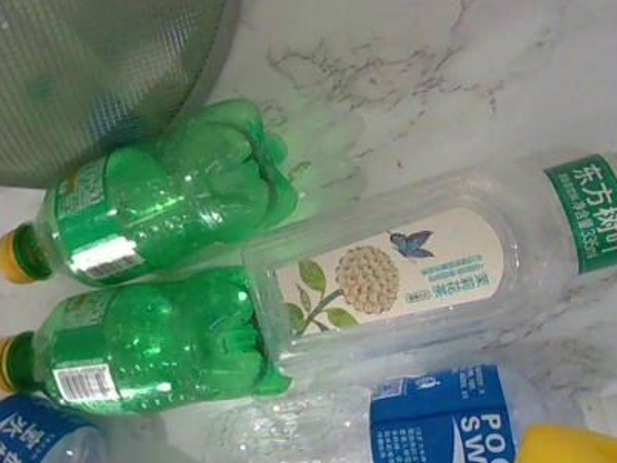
[request] The yellow cap near x=14, y=273 is the goal: which vertical direction on screen gets the green bottle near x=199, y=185 there?
[reply] down
[request] If you use the yellow cap near x=14, y=273 as a reference, is the green bottle on the left or the right in the photo?
[reply] right
[request] Please say whether the green bottle is too wide for gripper fingers that open to 0.04 meters. Yes or no?
[reply] Yes.
